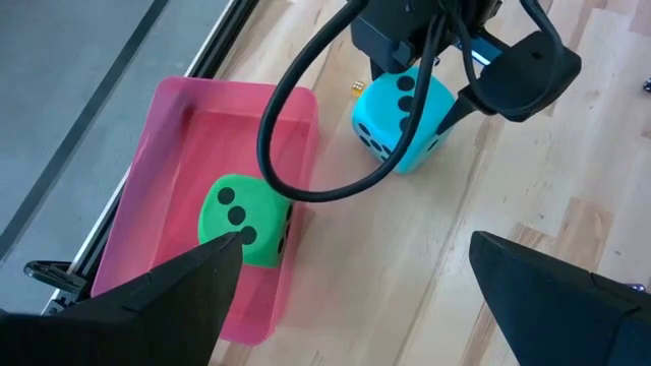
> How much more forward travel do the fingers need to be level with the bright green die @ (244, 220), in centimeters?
roughly 17.5 cm
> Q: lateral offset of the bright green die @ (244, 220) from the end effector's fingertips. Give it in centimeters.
left: 8.7 cm
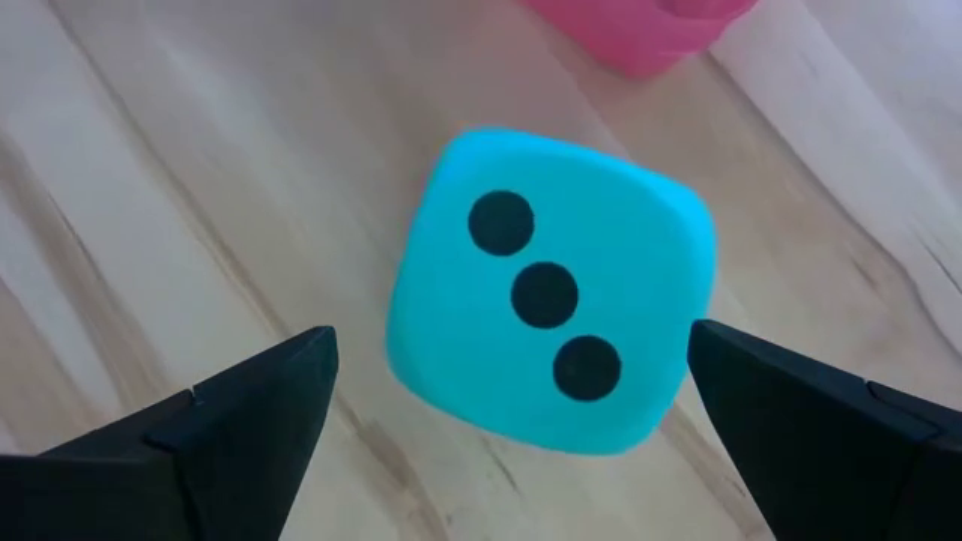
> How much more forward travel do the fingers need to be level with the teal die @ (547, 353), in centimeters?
roughly 1.5 cm
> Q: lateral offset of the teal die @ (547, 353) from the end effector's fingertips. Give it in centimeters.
right: 0.8 cm
